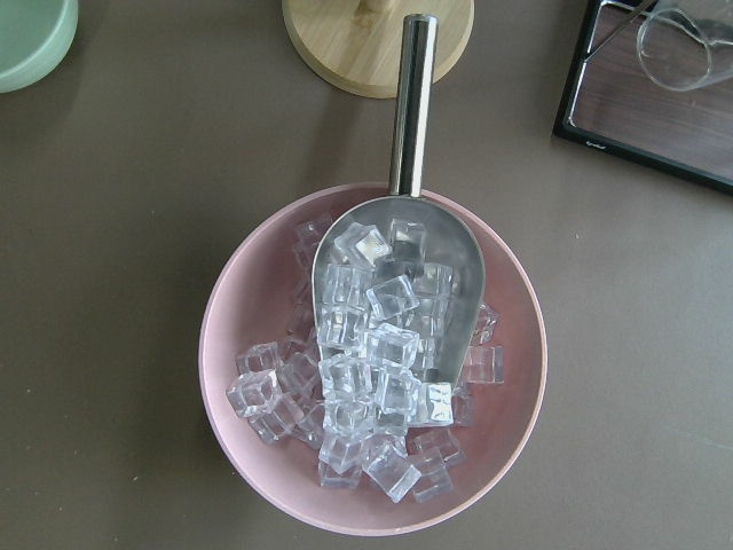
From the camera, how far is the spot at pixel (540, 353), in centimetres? Around 31.2 cm.
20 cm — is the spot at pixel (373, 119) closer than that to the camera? Nope
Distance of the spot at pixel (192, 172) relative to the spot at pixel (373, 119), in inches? Straight line: 5.6 in.
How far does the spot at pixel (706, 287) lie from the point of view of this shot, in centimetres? About 42.4 cm.
